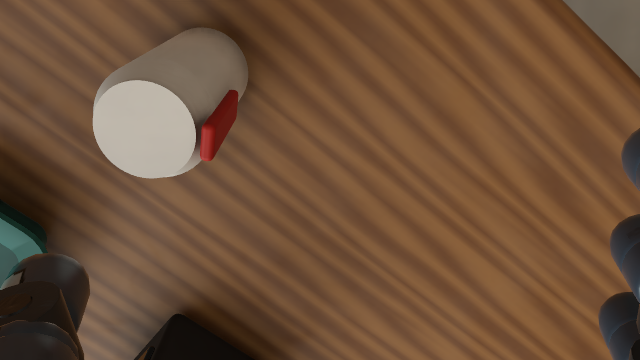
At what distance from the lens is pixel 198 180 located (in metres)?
0.296

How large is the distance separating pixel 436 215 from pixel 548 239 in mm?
68

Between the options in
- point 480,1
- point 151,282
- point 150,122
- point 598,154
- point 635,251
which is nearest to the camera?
point 635,251

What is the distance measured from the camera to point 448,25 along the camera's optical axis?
0.258 meters

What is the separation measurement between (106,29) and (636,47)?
3.539ft

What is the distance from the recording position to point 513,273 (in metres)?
0.316

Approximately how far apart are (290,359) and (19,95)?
0.740 feet

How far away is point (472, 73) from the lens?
268mm

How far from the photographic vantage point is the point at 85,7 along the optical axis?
0.851ft

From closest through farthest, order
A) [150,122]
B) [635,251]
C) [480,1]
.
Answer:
[635,251]
[150,122]
[480,1]

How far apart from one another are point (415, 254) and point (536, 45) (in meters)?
0.132

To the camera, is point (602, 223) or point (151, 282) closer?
point (602, 223)

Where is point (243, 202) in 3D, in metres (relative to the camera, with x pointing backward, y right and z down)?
(-0.301, -0.044, 0.013)

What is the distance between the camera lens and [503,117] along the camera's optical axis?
0.907 feet

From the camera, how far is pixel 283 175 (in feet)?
0.963

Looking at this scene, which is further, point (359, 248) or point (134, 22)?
point (359, 248)

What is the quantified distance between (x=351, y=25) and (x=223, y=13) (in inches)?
2.49

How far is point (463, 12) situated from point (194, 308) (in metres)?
0.233

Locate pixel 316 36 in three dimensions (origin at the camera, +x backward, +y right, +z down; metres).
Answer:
(-0.262, -0.002, -0.071)

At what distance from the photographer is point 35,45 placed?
0.268 m

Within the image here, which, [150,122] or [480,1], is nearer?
[150,122]

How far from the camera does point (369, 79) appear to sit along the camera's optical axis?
0.886ft

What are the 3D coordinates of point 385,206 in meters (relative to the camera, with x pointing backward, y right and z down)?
(-0.300, 0.037, 0.015)
